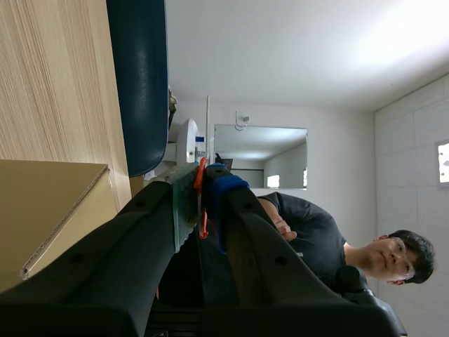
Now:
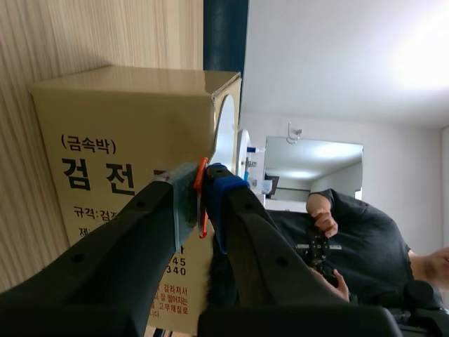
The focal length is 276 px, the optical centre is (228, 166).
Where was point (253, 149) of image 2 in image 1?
[202, 139]
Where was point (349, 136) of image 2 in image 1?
[293, 121]
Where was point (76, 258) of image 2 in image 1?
on the gripper
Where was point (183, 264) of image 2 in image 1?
out of view
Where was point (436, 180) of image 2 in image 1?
[370, 159]
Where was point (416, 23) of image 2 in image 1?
[346, 17]
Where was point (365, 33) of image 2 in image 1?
[301, 25]
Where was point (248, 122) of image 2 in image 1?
[196, 110]
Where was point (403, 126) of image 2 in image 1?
[342, 110]
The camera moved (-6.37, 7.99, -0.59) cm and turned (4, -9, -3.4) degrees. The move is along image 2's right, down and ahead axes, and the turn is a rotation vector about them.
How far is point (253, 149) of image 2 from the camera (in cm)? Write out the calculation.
Same point in image 1: (202, 139)
Lens distortion: small
With the camera's turn undone = (202, 139) rotated by (-4, 9, 3.4) degrees = (247, 158)
Shift in y = 158 − 149 = 9 px, too small to triangulate
Depth ≈ 266.7 cm
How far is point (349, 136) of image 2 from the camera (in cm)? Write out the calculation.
Same point in image 1: (293, 121)
Lens distortion: small
With the camera's turn undone = (293, 121) rotated by (-4, 9, 3.4) degrees = (342, 144)
Shift in y = 144 − 136 = 8 px, too small to triangulate
Depth ≈ 258.4 cm
